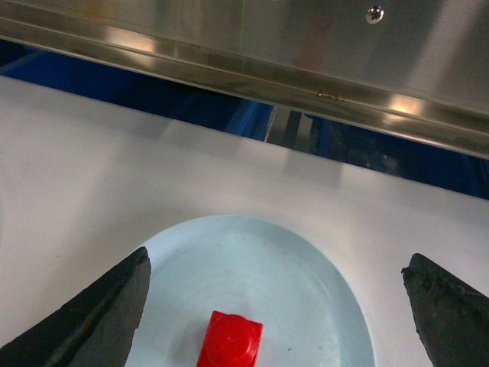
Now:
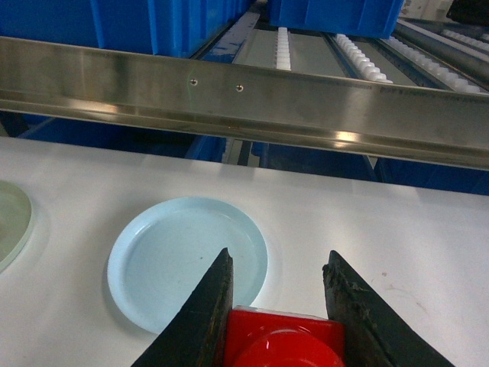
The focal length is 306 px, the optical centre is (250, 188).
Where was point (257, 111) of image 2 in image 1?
[395, 69]
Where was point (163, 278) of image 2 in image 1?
out of view
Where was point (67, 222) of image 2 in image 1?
[27, 233]
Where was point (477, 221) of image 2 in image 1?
out of view
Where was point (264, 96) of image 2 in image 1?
[426, 38]
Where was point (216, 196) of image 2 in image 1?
[278, 211]
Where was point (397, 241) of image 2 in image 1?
out of view
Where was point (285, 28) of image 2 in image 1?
out of view
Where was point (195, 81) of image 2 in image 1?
out of view
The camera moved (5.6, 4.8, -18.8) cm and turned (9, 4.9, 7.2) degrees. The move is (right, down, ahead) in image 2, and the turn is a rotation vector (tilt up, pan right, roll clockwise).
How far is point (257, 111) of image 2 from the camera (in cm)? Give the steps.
In image 1: (395, 69)
Lens distortion: small
Corrected for the turn = (395, 69) rotated by (-9, -4.9, -7.2) degrees = (346, 110)
Parallax in x = 346 - 257 = 89 px
Pixels from centre = 346 - 250 = 96 px
Depth = (focal length * move right - pixels from centre * move ahead) / parallax = (306 * 5.6 - 96 * (-18.8)) / 89 = (1713.6 - (-1804.8)) / 89 = 3518.4 / 89 = 39.5 cm
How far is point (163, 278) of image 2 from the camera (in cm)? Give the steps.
In image 1: out of view, so can't triangulate
Estimated depth ~ 35.2 cm
